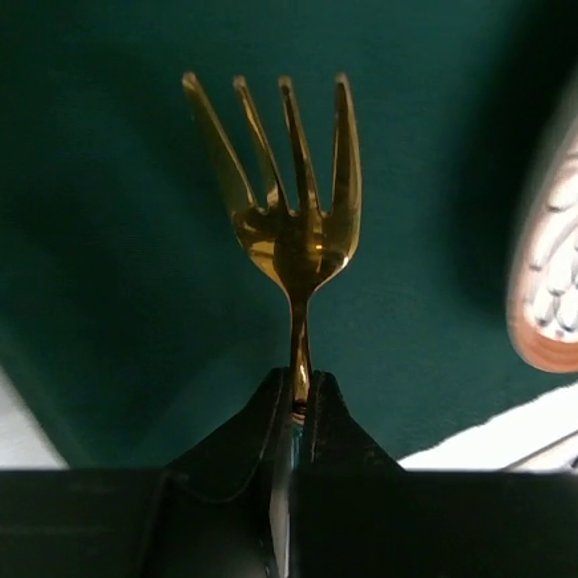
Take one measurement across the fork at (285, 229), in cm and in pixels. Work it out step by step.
Actual size ≈ 2.9 cm
Opposite edges: (241, 244), (361, 204)
Size in pixels = sqrt((361 - 241)^2 + (244 - 204)^2) = 126 px
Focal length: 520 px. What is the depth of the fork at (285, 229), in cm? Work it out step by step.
Depth = focal length * actual size / size in pixels = 520 * 2.9 / 126 = 12.0 cm
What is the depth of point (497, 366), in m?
0.267
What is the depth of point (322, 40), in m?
0.108
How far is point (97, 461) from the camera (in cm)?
16.8
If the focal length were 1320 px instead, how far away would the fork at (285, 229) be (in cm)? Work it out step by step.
Depth = focal length * actual size / size in pixels = 1320 * 2.9 / 126 = 30.4 cm
